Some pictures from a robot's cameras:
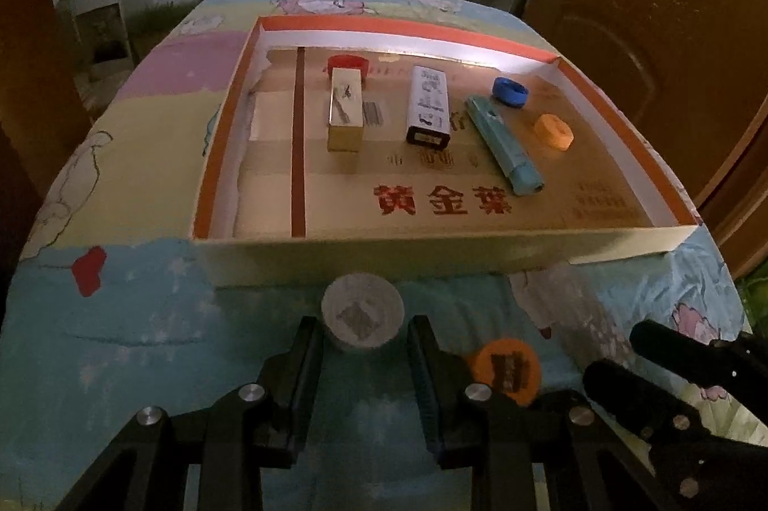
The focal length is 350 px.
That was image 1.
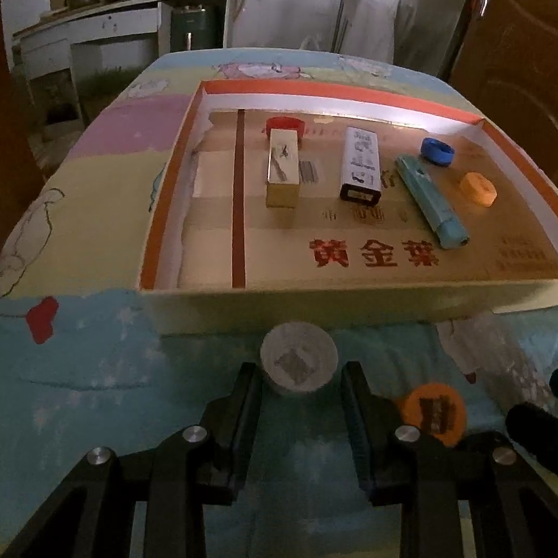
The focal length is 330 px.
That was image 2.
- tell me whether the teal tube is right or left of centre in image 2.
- right
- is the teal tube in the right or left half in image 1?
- right
